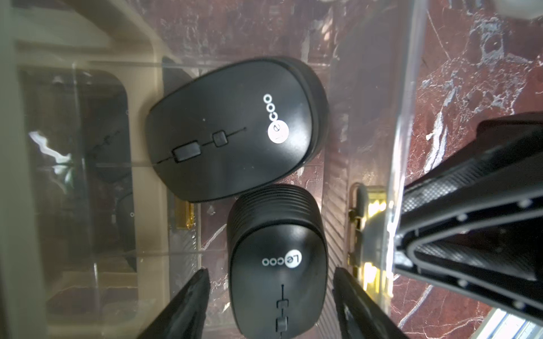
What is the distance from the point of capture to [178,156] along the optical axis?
0.316 ft

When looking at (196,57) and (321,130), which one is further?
(196,57)

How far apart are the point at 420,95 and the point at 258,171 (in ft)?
0.726

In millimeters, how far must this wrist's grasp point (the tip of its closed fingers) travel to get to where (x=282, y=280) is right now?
11

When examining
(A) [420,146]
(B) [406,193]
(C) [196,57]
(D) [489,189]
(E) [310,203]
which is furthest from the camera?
(A) [420,146]

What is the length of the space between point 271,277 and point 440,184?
0.296ft

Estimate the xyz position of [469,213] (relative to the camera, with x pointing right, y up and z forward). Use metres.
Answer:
(0.071, -0.015, 0.067)

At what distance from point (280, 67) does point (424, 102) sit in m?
0.211

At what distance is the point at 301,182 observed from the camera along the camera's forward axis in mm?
215

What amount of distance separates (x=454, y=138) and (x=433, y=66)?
3.11 inches

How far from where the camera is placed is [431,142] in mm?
216

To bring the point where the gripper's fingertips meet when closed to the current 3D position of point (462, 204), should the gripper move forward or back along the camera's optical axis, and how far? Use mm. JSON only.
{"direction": "back", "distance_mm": 29}

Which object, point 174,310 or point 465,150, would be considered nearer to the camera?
point 174,310

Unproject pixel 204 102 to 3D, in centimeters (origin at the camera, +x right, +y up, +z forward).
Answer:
(-3.1, 2.9, 8.8)

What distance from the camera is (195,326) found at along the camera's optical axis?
0.080 meters

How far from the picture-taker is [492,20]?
20.4 cm

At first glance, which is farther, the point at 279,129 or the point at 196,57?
the point at 196,57

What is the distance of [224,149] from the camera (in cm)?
9.1

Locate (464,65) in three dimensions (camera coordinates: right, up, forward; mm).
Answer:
(213, 107, 208)

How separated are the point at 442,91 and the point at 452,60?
0.104 feet

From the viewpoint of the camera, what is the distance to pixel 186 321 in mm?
70

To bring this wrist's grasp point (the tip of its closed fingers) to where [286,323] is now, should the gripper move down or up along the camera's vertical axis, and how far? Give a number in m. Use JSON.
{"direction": "down", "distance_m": 0.035}

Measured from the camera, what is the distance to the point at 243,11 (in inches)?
7.58

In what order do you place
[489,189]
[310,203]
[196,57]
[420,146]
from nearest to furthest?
[489,189]
[310,203]
[196,57]
[420,146]

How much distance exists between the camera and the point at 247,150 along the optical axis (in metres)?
0.090

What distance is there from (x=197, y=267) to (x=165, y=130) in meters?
0.180

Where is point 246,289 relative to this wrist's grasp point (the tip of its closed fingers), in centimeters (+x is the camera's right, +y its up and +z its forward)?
(-1.3, -1.2, 0.9)
